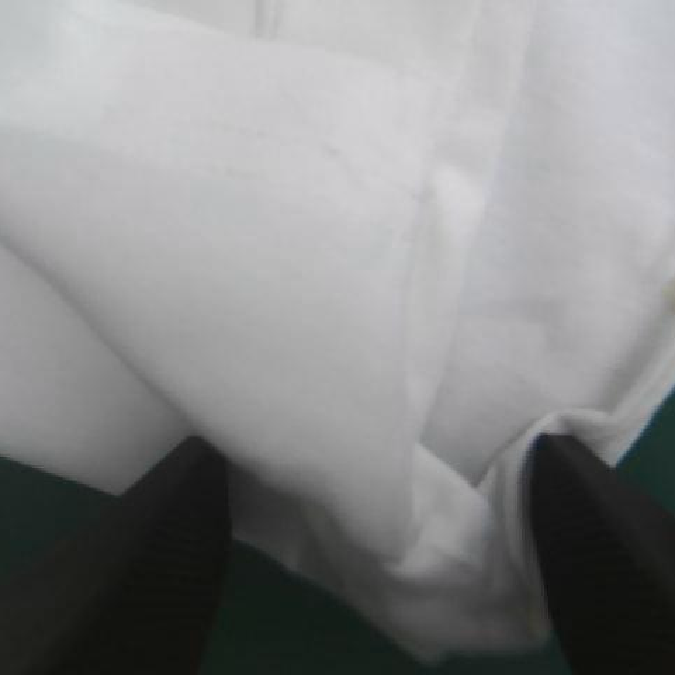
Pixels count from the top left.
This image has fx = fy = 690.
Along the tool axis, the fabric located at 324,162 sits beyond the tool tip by 10 millimeters.
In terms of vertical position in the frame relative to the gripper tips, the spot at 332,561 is further down.
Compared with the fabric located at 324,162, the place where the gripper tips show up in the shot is lower.
